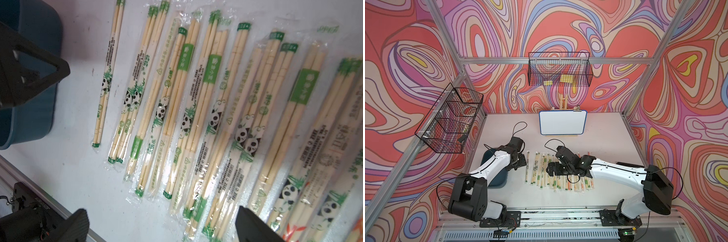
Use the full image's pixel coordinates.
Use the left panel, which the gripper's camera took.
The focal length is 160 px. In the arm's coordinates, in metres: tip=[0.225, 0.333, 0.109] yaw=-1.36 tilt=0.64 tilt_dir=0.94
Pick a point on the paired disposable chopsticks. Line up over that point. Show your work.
Paired disposable chopsticks: pixel (204, 105)
Spot straight below the gripper: (205, 174)
Error right in the image ≈ -0.001 m
Error up in the image ≈ 0.071 m
Image right, in the arm's axes = (cos(yaw), sin(yaw)) = (cos(-1.36), sin(-1.36)) = (0.209, -0.978)
Image up, in the arm's axes = (-sin(yaw), cos(yaw)) = (0.978, 0.209)
Move = error right × image right + error up × image up = -0.001 × (0.209, -0.978) + 0.071 × (0.978, 0.209) = (0.069, 0.016) m
New position = tip + move = (0.225, 0.333) + (0.069, 0.016) = (0.294, 0.349) m
Distance to move = √(0.069² + 0.016²) = 0.071 m
Already lined up (within 0.02 m)? 0.071 ≥ 0.02, so no
